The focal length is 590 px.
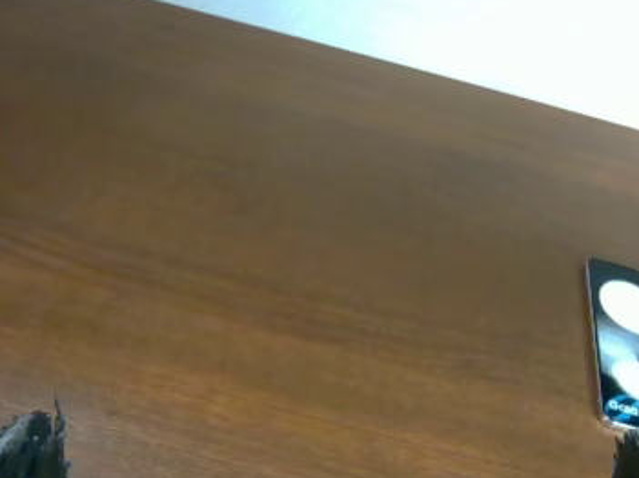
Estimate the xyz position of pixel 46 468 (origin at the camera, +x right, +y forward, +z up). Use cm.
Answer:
(-4.2, 9.1, -3.5)

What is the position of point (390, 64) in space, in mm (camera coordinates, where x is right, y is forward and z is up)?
(85, 705, 208)

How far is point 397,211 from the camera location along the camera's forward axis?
1.704 ft

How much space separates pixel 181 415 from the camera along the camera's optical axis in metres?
0.35

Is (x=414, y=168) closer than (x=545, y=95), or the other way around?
(x=414, y=168)

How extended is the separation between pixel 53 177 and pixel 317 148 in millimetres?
228

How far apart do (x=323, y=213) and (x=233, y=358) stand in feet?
0.53

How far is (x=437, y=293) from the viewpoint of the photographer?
1.504 ft

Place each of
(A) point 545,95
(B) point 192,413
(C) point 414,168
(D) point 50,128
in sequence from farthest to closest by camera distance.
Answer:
(A) point 545,95 > (C) point 414,168 > (D) point 50,128 > (B) point 192,413

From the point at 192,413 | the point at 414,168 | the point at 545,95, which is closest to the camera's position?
the point at 192,413

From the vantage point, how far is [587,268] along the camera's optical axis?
1.646 feet

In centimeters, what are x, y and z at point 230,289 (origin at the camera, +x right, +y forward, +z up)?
(-6.3, 42.8, -3.7)

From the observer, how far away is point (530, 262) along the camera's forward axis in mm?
502

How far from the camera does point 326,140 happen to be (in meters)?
0.57

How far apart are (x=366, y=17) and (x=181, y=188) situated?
12.94 inches

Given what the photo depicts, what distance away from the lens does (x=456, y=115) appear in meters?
0.65

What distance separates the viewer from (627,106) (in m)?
0.69

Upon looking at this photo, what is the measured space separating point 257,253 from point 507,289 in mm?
203

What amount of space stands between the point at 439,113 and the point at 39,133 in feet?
1.30

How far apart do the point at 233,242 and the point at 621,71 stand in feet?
1.64

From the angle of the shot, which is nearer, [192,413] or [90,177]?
[192,413]

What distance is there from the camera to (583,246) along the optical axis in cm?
52.9

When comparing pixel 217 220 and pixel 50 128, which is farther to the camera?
pixel 50 128
